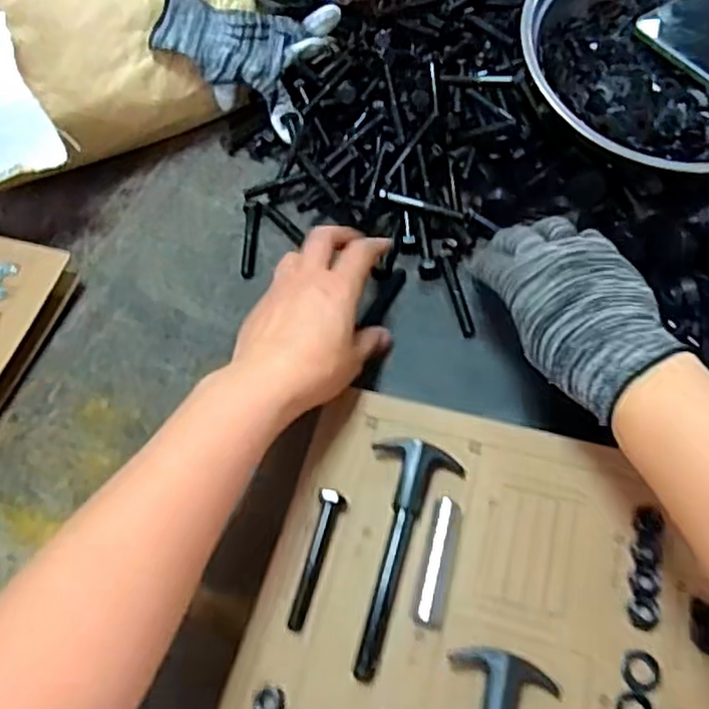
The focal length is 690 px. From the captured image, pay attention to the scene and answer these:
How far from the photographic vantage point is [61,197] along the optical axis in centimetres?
62.2

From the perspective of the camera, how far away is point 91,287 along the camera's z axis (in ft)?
1.88

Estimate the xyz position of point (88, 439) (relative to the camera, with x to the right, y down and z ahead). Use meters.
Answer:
(-0.187, 0.057, 0.509)

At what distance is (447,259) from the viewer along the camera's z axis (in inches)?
21.10

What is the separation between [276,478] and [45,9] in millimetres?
402

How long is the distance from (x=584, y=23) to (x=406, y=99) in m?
0.15

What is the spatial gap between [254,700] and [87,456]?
0.663 ft

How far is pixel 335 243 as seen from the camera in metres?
0.48

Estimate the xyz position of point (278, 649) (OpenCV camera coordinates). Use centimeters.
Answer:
(-4.1, 16.1, 41.1)

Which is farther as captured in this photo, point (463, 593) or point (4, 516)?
point (4, 516)

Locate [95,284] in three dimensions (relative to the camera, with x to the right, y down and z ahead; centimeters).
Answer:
(-21.2, -6.1, 57.5)

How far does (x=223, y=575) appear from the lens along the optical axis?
46.3cm

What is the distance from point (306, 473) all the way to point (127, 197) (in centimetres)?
32.1

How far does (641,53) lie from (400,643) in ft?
1.49

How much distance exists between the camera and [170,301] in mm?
561

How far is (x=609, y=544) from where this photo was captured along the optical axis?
411 mm

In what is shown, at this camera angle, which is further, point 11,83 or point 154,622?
point 11,83

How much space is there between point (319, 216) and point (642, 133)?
0.26 m

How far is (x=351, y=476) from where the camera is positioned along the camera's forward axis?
44.8 centimetres

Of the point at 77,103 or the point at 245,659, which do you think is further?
the point at 77,103

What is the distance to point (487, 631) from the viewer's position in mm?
401

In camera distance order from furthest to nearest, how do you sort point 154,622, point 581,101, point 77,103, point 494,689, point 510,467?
point 77,103
point 581,101
point 510,467
point 494,689
point 154,622

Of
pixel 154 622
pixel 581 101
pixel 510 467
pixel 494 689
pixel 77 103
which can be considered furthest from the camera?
pixel 77 103
